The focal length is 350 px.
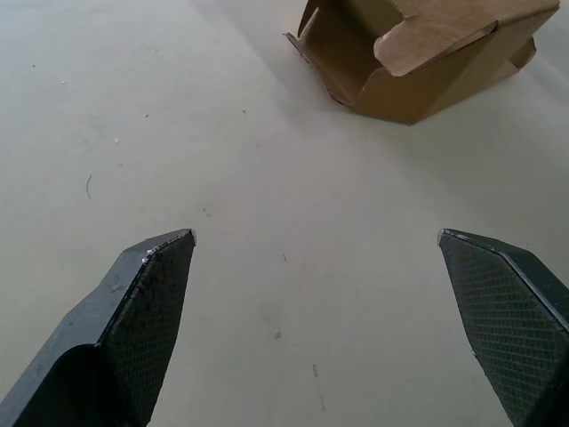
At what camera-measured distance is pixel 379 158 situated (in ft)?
0.617

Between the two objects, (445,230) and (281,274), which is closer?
(445,230)

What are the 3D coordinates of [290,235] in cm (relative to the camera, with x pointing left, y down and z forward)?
(-0.2, 1.0, 15.2)

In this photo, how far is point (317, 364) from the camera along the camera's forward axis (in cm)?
12.5

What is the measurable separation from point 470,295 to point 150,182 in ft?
0.421

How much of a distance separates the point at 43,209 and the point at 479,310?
154 mm

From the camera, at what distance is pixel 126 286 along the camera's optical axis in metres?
0.065

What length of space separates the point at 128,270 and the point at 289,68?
0.566 ft

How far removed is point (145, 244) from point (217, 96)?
12.6cm

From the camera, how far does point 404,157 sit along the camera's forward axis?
19.3 centimetres

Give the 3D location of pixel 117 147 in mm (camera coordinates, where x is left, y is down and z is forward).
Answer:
(76, -30, 158)

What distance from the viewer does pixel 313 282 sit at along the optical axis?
143mm

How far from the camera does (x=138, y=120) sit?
167mm

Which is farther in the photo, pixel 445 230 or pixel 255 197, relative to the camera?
pixel 255 197

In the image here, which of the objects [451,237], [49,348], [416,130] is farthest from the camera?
[416,130]

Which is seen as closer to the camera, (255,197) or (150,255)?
(150,255)

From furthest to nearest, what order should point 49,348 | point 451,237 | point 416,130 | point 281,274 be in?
1. point 416,130
2. point 281,274
3. point 451,237
4. point 49,348

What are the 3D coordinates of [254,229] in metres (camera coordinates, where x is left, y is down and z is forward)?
(0.013, 0.007, 0.150)

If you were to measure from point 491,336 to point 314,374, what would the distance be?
66 millimetres

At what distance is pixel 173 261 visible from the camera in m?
0.084

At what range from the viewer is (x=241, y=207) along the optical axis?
0.154 meters

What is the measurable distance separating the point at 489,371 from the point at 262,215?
0.332ft

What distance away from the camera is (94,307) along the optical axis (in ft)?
0.200
